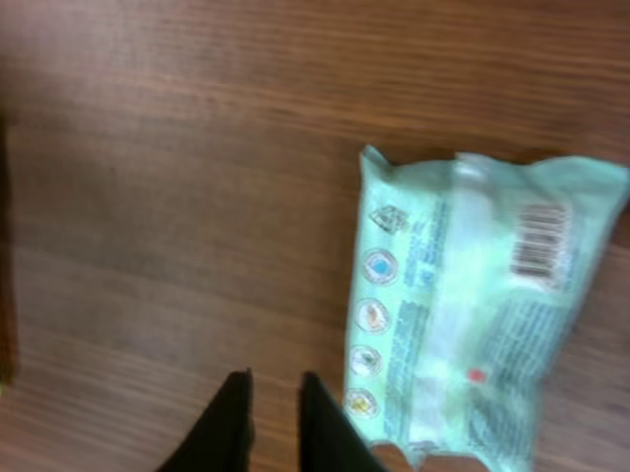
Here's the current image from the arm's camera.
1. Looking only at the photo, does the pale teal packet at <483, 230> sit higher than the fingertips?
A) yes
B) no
A
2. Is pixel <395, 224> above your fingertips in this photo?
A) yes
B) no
A
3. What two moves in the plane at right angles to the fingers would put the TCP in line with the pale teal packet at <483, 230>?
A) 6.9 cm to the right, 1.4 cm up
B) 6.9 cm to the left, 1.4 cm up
A
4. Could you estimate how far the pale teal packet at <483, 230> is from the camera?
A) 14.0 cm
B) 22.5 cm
A
